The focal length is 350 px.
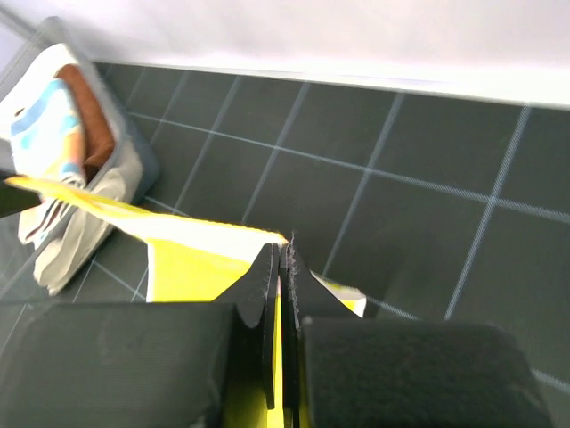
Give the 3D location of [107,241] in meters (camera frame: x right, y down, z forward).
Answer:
(-0.242, 0.037, 0.469)

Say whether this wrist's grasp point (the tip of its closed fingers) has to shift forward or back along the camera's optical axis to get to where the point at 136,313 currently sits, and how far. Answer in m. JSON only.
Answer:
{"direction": "back", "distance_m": 0.115}

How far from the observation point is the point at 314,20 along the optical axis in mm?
319

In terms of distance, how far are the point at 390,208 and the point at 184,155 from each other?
0.274 meters

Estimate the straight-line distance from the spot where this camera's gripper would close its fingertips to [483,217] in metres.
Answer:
0.194

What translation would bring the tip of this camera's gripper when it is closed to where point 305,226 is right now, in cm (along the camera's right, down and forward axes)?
(2.2, -0.5, 18.6)

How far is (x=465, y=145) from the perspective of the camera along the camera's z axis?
0.289 metres

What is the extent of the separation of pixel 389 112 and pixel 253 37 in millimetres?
178

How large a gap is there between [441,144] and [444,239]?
84 millimetres

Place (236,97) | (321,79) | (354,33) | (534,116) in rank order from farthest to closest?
(236,97), (321,79), (354,33), (534,116)

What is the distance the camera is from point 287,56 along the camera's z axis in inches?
15.49

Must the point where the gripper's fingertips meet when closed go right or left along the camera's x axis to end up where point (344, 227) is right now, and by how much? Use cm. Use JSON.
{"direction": "right", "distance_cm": 5.5}

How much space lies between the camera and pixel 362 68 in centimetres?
35.1

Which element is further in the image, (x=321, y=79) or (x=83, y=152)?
(x=83, y=152)

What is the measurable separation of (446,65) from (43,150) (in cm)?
53.4

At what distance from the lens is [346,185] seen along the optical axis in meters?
0.329

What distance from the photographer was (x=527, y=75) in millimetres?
270

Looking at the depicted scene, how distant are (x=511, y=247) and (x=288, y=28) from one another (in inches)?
11.07

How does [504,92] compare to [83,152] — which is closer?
[504,92]

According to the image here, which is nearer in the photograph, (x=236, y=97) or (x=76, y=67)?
(x=236, y=97)

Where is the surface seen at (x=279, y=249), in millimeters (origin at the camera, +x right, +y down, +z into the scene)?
(-3, 14, 142)

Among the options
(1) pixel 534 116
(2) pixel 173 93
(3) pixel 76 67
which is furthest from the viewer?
(3) pixel 76 67

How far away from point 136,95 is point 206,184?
243mm

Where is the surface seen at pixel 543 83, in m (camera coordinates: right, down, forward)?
(0.200, -0.101, 0.268)

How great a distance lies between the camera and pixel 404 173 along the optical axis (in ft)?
1.004

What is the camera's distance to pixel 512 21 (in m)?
0.235

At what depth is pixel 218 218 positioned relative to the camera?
38.9 centimetres
